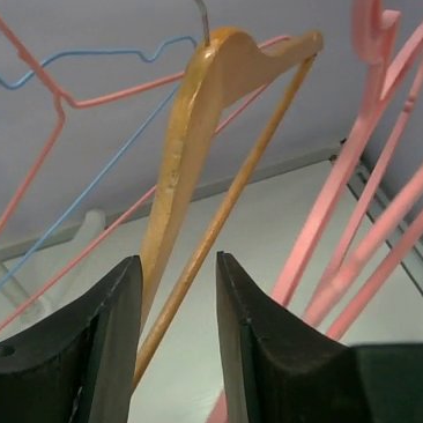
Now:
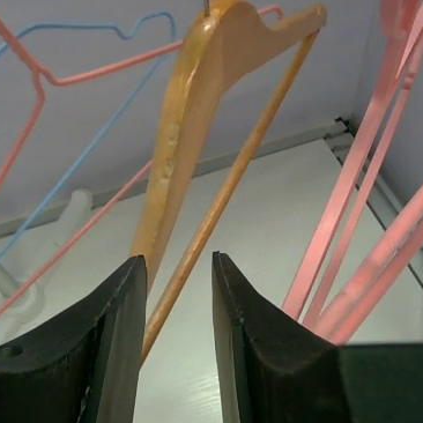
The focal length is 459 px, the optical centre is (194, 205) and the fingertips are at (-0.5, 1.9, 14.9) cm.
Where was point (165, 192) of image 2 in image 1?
[170, 201]
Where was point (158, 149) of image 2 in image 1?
[164, 163]
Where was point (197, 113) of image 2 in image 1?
[198, 131]
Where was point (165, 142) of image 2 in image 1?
[171, 156]
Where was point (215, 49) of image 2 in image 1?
[215, 73]
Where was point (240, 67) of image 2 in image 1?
[239, 89]
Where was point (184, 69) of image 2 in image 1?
[187, 92]
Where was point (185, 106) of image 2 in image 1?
[188, 124]
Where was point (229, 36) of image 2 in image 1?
[228, 62]
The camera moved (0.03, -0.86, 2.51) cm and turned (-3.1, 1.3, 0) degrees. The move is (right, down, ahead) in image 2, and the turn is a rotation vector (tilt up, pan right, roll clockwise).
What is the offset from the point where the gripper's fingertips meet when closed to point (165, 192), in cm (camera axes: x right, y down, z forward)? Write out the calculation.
Match in image 1: (170, 201)
Lens distortion: small
With the camera's turn undone = (170, 201) rotated by (3.1, -1.3, 0) degrees = (159, 176)
Shift in y = 176 - 192 = -16 px
Pixels from centre = 176 - 205 = -29 px
Depth = (focal length · move down - pixels from centre · move ahead) / shift = (459 · (-0.86) - (-29) · 2.51) / (-16) = (-394.74 - (-72.79)) / (-16) = -321.95 / (-16) = 20.1 cm
Right of the camera = (x - centre x) · depth / focal length = (165 - 194) · 20.1 / 459 = -1.3 cm
Down from the camera = (y - centre y) · depth / focal length = (192 - 205) · 20.1 / 459 = -0.6 cm
Offset = (right, down, depth) - fingertips = (-1.3, -0.6, 20.1) - (-0.5, 1.9, 14.9) = (-0.8, -2.5, 5.2) cm
Would the fingertips close on that exact spot? no
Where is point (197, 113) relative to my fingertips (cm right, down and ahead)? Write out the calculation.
Match in image 1: (198, 131)
Lens distortion: small
With the camera's turn undone = (198, 131) rotated by (3.1, -1.3, 0) degrees = (188, 105)
Shift in x = 188 - 197 = -9 px, too small to triangulate
Depth ≈ 19.7 cm
Right of the camera = (x - centre x) · depth / focal length = (197 - 194) · 19.7 / 459 = 0.1 cm
Down from the camera = (y - centre y) · depth / focal length = (113 - 205) · 19.7 / 459 = -3.9 cm
Offset = (right, down, depth) - fingertips = (0.1, -3.9, 19.7) - (-0.5, 1.9, 14.9) = (0.6, -5.8, 4.8) cm
Would the fingertips close on that exact spot? no
